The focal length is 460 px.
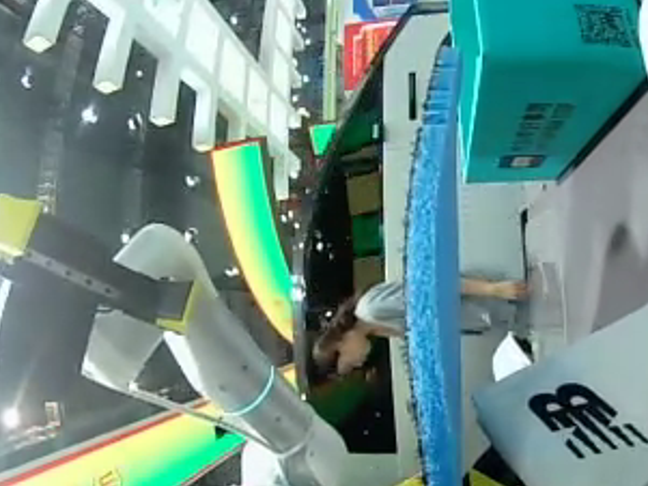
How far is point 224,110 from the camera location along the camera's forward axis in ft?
23.42

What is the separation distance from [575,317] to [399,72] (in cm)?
253.1

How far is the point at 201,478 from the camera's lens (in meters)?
6.14

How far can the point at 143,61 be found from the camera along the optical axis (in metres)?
5.80

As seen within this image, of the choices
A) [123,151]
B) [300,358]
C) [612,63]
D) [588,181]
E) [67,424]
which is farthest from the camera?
[123,151]

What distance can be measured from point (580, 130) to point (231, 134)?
23.984 ft

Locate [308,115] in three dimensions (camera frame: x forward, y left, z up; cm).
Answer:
(708.9, 30.9, 202.0)

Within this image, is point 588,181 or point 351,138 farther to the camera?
point 351,138

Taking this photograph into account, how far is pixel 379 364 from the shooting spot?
260.8 centimetres

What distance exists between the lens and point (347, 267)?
9.260 ft

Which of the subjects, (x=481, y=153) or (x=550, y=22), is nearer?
(x=550, y=22)

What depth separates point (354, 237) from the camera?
2832 millimetres

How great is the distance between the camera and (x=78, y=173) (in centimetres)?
493.1

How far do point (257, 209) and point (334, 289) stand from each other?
3.90m

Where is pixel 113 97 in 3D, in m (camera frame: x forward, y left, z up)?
(5.369, 2.865, 1.937)

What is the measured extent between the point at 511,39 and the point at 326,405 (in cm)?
266.7

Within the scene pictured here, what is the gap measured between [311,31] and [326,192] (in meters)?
5.49

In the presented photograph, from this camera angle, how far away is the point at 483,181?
611 mm

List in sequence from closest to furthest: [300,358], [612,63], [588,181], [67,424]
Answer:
[612,63]
[588,181]
[300,358]
[67,424]

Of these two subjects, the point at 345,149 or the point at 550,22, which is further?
the point at 345,149

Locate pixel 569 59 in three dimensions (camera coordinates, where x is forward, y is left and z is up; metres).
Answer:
(0.286, -0.170, 0.145)

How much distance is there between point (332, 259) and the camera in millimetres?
2843

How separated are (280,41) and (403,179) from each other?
5821 mm
